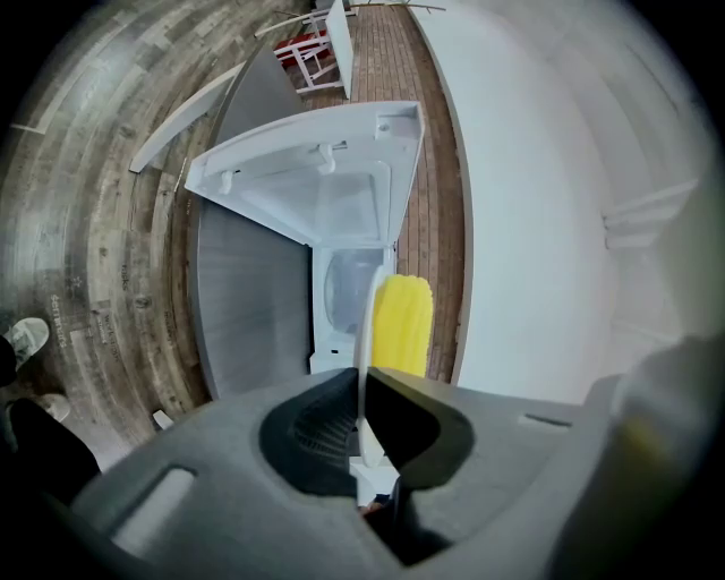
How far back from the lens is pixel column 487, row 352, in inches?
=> ~30.6 in
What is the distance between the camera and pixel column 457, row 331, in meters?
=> ~0.867 m
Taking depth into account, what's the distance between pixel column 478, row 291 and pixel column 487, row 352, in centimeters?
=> ~35.3 cm
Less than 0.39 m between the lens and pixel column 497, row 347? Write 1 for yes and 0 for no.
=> 0
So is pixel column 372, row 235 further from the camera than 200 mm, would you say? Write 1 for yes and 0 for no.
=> 1
